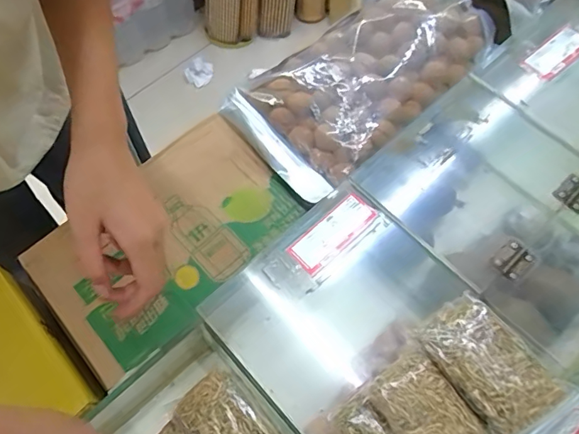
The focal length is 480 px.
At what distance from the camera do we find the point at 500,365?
37.8 cm

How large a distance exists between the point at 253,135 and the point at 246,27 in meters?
0.997

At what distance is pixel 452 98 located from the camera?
561 mm

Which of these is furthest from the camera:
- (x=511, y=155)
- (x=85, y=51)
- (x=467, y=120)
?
(x=511, y=155)

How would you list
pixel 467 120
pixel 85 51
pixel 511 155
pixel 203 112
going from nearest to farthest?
pixel 85 51
pixel 467 120
pixel 511 155
pixel 203 112

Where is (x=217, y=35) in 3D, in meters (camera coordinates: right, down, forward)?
(-0.232, -0.576, 1.463)

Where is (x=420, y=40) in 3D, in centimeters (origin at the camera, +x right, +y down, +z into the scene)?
(15.4, -21.3, 58.3)

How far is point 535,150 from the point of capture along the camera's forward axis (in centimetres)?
57.3

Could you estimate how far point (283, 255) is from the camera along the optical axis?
46.4 cm

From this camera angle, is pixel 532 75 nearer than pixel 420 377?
No

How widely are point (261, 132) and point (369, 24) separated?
20.2 cm

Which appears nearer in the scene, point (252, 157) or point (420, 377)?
point (420, 377)

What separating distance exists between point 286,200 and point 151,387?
251 mm

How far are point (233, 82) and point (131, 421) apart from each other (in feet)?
3.891

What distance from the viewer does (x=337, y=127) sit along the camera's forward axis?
1.841 feet

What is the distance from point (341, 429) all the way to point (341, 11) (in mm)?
1430

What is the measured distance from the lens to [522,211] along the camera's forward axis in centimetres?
56.4

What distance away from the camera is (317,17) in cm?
158.0

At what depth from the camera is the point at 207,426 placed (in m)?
0.420

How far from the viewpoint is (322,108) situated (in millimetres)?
565

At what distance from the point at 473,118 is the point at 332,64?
0.167 meters

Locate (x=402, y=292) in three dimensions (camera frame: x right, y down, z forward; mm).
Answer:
(123, 84, 562)
